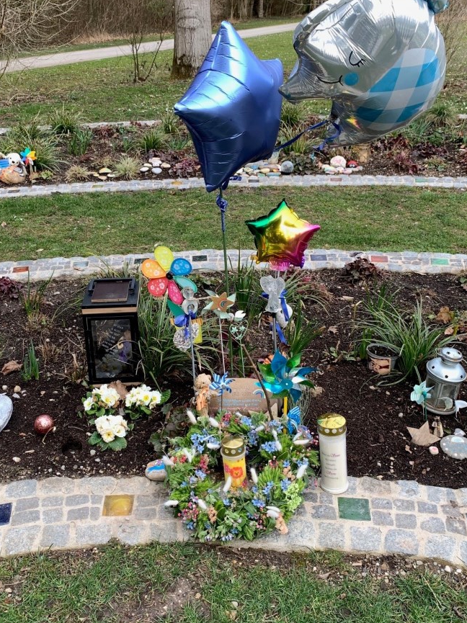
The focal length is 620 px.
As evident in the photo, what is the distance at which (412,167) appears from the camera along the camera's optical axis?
7.73m

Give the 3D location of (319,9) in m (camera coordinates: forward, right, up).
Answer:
(2.53, 0.36, 1.25)

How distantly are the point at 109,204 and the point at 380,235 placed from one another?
2.93 metres

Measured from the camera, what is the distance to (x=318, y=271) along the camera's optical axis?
5.04 meters

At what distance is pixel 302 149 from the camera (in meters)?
7.82

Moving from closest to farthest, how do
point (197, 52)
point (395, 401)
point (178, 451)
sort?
point (178, 451) < point (395, 401) < point (197, 52)

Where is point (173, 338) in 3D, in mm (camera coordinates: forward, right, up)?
(3581, -347, -151)

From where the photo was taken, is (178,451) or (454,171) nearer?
(178,451)

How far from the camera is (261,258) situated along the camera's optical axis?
3.24 meters

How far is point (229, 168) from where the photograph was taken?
2.86 meters

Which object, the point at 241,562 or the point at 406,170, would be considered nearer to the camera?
the point at 241,562

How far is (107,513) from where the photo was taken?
9.66ft

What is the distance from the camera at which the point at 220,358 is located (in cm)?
394

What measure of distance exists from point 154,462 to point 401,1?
7.86 ft

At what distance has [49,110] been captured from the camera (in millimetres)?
10380

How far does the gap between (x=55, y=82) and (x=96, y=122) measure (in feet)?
16.6

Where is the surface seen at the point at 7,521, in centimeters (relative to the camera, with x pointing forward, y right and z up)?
(290, -104, -97)

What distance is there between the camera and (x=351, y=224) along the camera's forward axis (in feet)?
19.9

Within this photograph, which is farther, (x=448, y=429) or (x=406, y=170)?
(x=406, y=170)

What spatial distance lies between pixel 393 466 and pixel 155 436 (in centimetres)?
122

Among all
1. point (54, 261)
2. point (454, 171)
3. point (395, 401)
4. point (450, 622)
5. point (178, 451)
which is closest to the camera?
point (450, 622)

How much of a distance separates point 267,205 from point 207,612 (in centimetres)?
471

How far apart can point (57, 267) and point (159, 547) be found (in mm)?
3011
